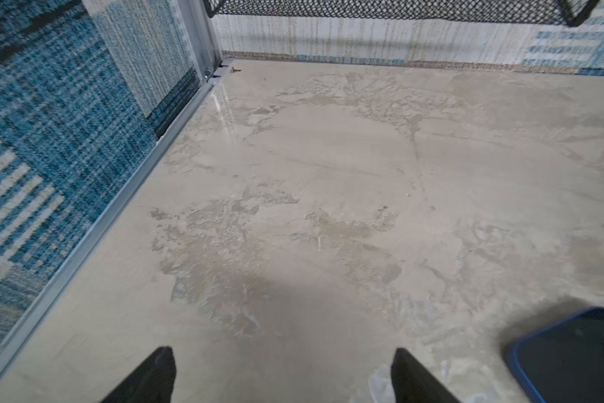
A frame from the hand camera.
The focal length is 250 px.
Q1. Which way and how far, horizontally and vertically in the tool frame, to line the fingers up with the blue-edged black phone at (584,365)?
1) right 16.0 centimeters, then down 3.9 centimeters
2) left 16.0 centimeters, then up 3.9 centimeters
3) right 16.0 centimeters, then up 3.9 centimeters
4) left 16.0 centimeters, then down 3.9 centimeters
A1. 1)

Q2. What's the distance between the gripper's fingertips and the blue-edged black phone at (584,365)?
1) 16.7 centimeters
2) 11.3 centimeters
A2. 1)

